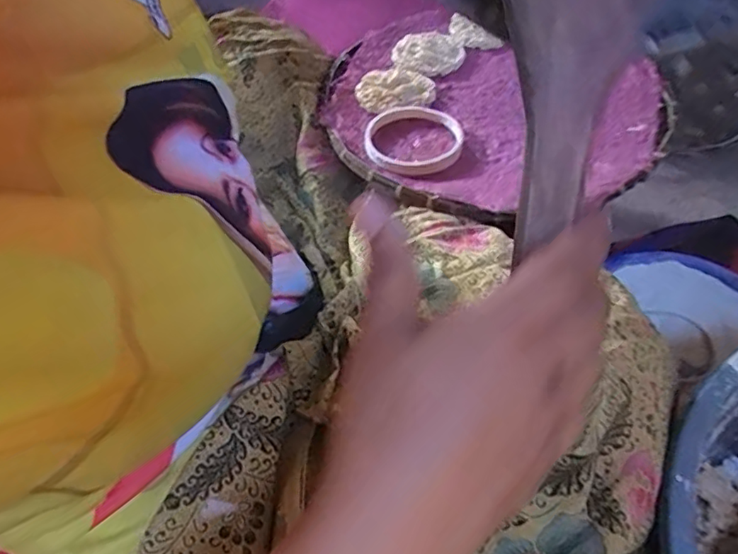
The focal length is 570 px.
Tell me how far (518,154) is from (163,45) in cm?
31.9

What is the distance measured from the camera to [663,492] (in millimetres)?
349

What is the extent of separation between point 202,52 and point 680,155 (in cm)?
74.6

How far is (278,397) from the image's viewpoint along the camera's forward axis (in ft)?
1.133

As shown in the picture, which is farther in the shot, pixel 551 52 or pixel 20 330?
pixel 551 52

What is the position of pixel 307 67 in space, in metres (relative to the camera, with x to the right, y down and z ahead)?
(-0.061, -0.210, 0.568)

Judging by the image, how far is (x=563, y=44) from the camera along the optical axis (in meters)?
0.195

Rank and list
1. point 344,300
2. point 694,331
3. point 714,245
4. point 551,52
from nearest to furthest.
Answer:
point 551,52 → point 344,300 → point 694,331 → point 714,245

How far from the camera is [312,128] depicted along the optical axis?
530mm

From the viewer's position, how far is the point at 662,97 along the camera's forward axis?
1.776ft

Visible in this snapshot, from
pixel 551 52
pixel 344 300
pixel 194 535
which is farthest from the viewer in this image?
pixel 344 300

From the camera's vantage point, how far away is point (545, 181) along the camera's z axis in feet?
0.699

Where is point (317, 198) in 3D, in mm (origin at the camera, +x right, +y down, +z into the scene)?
(-46, -71, 511)

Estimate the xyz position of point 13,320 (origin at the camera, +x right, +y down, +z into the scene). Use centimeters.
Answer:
(-10.7, 1.3, 17.0)

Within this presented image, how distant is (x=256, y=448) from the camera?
0.334 m

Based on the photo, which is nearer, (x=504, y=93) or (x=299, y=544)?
(x=299, y=544)

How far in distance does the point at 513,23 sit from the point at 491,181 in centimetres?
29.1

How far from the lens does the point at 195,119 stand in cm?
29.0

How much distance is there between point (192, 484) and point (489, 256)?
0.793 feet

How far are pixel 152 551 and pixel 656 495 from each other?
0.299m

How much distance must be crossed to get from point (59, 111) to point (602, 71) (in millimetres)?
193

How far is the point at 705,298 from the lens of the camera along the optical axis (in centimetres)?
64.6

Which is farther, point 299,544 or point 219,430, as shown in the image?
point 219,430
